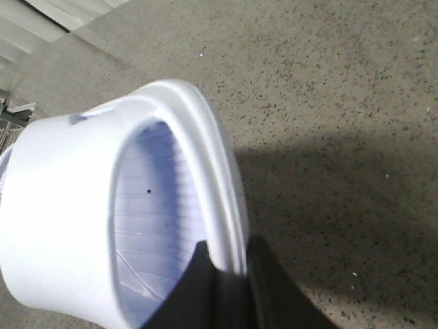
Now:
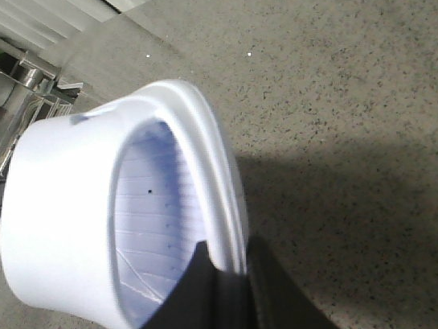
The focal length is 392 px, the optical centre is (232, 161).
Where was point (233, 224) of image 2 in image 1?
moved
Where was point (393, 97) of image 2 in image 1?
[330, 75]
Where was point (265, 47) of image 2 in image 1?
[216, 47]
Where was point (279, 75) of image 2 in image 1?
[230, 70]
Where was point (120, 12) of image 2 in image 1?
[69, 31]
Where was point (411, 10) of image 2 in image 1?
[339, 1]
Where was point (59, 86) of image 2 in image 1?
[9, 110]
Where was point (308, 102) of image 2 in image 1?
[258, 90]
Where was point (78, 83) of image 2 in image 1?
[30, 104]
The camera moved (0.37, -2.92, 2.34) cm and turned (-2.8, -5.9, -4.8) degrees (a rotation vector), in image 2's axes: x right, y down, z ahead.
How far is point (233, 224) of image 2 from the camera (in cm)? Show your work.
In image 1: it moved, so can't triangulate
Depth by eye ≈ 9.6 cm
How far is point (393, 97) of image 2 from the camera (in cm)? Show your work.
In image 1: (330, 75)
Lens distortion: small
With the camera's turn undone = (330, 75) rotated by (2.8, 5.9, 4.8) degrees = (384, 62)
Parallax in y = 62 - 97 = -35 px
Pixels from centre = 62 - 161 = -99 px
Depth = (focal length × move down - pixels from centre × move ahead) / parallax = (392 × (-2.92) - (-99) × 2.34) / (-35) = (-1144.64 - (-231.66)) / (-35) = -912.98 / (-35) = 26.1 cm
